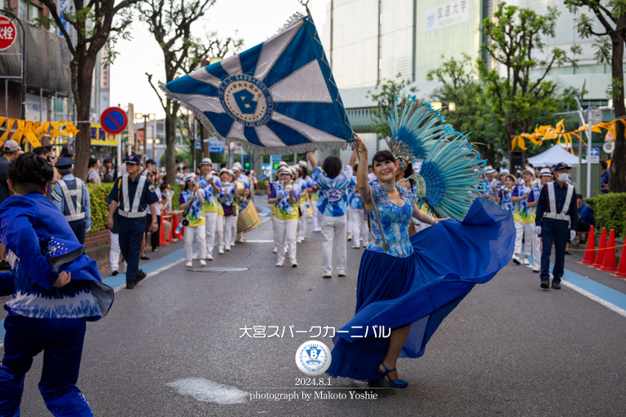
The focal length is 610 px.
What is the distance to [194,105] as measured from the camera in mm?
5434

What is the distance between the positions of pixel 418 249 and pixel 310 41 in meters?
1.94

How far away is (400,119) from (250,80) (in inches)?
54.2

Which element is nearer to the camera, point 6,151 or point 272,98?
point 272,98

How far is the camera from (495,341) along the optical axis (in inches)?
239

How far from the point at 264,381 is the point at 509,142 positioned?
91.5 ft

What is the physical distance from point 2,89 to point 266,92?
2114 cm

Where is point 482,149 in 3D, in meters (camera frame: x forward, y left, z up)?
(46.56, -12.88, 4.50)

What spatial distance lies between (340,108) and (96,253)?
841 cm

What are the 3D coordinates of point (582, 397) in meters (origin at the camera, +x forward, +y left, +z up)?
(4.44, -1.96, -1.38)

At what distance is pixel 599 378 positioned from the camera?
4.91 metres

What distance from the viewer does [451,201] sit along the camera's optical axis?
5.82 metres

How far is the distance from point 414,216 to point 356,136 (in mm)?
852

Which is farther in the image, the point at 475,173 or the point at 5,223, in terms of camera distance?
the point at 475,173

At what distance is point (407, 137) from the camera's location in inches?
217

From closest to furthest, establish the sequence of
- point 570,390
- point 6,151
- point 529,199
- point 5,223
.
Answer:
point 5,223 < point 570,390 < point 6,151 < point 529,199

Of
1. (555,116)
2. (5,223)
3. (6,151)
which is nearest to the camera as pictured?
(5,223)

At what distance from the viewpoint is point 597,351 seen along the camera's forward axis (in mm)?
5727

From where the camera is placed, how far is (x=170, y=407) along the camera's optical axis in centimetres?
425

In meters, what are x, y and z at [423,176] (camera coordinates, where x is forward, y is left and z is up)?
(5.86, -1.06, 0.31)

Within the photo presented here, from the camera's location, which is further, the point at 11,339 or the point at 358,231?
the point at 358,231

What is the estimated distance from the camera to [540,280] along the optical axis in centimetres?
969

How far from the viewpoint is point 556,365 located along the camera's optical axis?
17.3 feet
